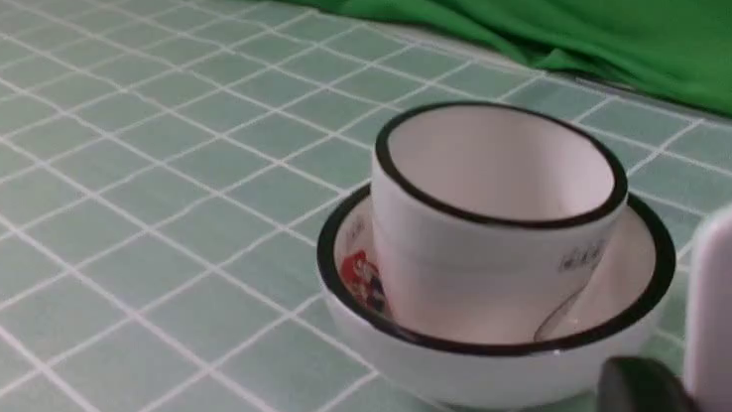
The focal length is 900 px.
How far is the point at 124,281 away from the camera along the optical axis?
1.237ft

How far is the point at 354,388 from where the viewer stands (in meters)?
0.312

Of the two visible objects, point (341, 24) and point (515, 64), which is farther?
point (341, 24)

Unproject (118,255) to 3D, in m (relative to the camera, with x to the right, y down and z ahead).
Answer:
(-0.107, 0.021, 0.393)

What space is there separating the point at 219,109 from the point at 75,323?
0.189 meters

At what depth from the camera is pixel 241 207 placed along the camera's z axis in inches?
16.47

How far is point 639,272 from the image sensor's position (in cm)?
27.2

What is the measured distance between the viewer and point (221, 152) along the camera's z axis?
0.467 metres

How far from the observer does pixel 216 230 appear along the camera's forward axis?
403 mm

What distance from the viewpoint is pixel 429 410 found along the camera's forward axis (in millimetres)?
299

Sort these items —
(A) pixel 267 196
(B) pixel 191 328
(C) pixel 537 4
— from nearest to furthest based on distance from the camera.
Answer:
(B) pixel 191 328
(A) pixel 267 196
(C) pixel 537 4

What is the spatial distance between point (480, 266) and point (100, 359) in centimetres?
15.8

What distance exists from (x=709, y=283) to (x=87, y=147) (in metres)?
0.425

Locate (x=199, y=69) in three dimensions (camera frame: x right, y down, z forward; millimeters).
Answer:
(-104, -85, 564)

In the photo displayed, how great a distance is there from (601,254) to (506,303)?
32mm

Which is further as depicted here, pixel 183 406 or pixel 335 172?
pixel 335 172

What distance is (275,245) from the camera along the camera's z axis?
0.390m

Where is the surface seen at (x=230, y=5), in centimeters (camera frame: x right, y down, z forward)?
(-9.9, -14.7, 66.0)

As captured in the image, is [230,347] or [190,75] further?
[190,75]

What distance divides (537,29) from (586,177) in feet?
0.907

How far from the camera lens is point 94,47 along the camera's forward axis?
0.607m

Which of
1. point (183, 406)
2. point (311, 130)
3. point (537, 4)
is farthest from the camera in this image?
point (537, 4)

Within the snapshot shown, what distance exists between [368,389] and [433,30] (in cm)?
33.5
